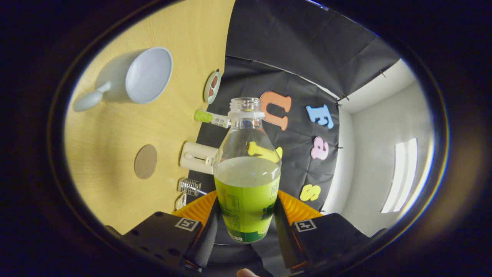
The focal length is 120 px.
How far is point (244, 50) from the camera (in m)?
0.754
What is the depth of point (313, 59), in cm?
72.6
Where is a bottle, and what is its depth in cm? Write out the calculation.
Location: (246, 162)
Opposite edges: (213, 167), (280, 172)
Span in pixels = sqrt((280 - 213)^2 + (172 - 167)^2) = 67 px
Real span: about 5.7 cm
Depth = focal length * real span / span in pixels = 120 * 5.7 / 67 = 10.2 cm
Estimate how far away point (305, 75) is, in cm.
97.4
